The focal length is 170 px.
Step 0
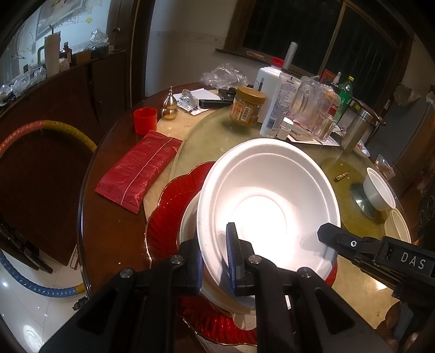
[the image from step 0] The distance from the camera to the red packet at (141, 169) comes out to 24.4 cm.
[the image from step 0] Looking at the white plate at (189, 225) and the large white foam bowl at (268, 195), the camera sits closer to the white plate.
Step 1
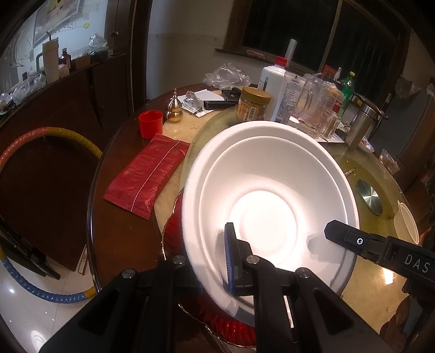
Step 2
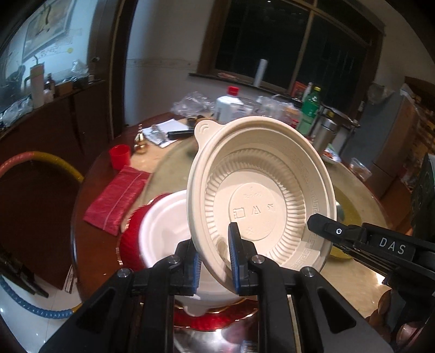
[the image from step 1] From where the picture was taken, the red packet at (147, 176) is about 24.1 cm away.
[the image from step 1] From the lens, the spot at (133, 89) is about 123.5 cm away.
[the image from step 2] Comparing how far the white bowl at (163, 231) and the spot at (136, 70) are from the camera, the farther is the spot at (136, 70).
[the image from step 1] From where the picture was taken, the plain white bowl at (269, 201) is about 15.0 cm away.
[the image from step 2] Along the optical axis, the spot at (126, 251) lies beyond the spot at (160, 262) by 8.7 cm.
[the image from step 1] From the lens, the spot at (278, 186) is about 15.4 cm away.
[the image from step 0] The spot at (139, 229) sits 19.9 cm from the camera.
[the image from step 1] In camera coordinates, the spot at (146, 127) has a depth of 30.6 cm.
